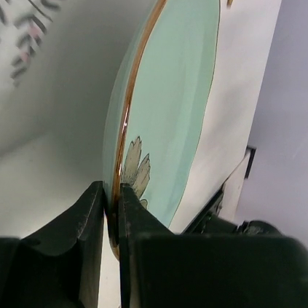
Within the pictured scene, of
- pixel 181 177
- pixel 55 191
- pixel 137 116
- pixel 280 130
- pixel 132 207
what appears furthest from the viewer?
pixel 280 130

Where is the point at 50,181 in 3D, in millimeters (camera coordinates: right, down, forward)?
(-71, 19, 189)

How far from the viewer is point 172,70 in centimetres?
20.4

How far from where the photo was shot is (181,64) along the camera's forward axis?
0.217 m

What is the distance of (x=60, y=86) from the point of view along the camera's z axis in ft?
0.558

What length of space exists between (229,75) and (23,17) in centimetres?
36.0

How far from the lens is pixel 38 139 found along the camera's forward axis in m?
0.169

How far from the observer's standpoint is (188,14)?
19.5 centimetres

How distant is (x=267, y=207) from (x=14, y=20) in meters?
0.824

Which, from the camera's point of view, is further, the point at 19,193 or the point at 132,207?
the point at 19,193

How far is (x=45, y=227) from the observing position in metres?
0.085

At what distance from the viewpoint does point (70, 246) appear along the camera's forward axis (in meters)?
0.065

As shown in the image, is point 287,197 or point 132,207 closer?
point 132,207

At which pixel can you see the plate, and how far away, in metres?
(177, 100), 0.230 metres

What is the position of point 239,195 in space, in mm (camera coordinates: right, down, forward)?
(249, 121, 859)

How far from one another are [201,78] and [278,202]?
65.4 centimetres

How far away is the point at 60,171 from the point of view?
0.638ft

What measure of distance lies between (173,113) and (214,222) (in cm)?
37.5
